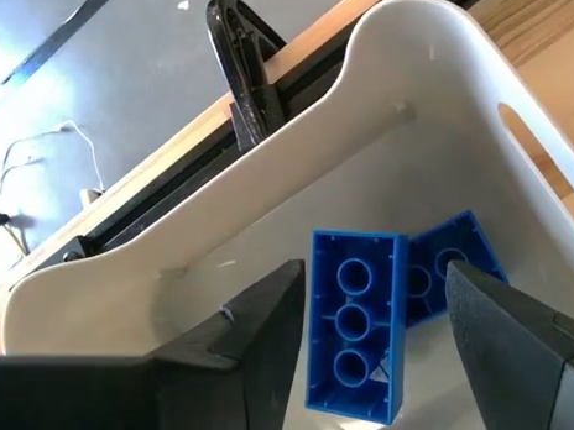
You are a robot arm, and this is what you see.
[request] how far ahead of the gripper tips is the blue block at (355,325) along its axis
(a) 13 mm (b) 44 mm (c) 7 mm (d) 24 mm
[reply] d
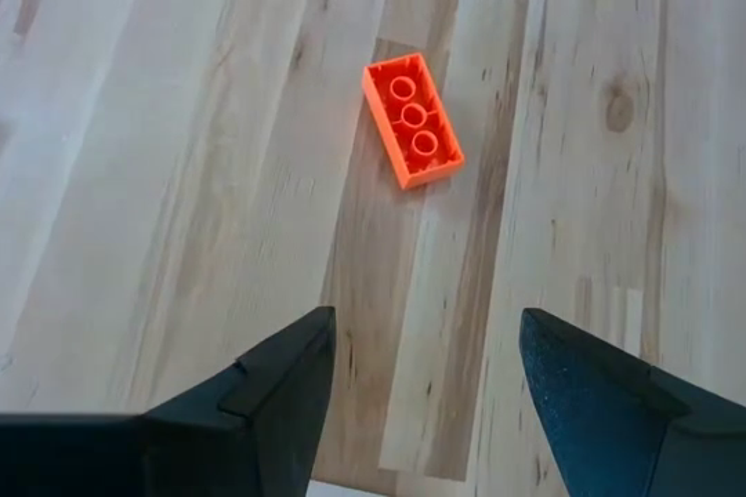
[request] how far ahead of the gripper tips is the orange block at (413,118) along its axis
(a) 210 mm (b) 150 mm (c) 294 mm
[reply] b
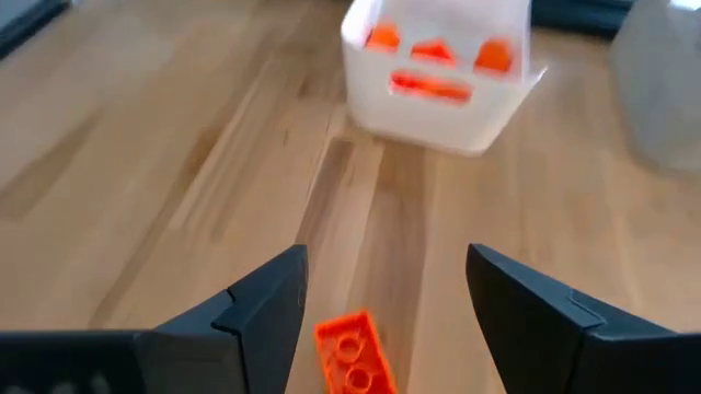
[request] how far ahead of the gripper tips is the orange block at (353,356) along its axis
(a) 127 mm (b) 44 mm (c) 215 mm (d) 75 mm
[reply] b
